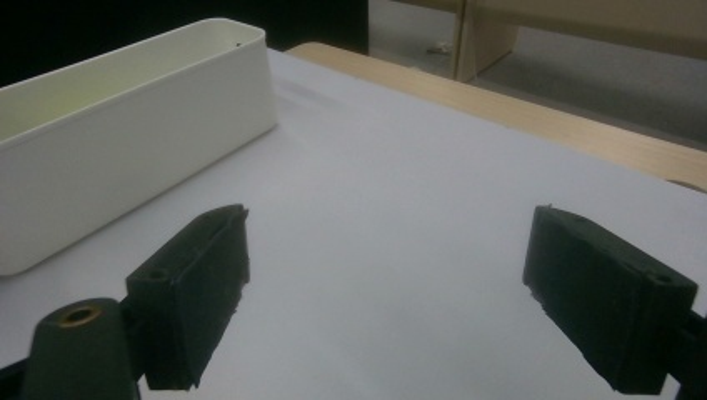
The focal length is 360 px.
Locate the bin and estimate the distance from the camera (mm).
(125, 107), 264 mm
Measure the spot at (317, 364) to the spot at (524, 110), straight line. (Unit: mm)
About 356 mm, straight-line.
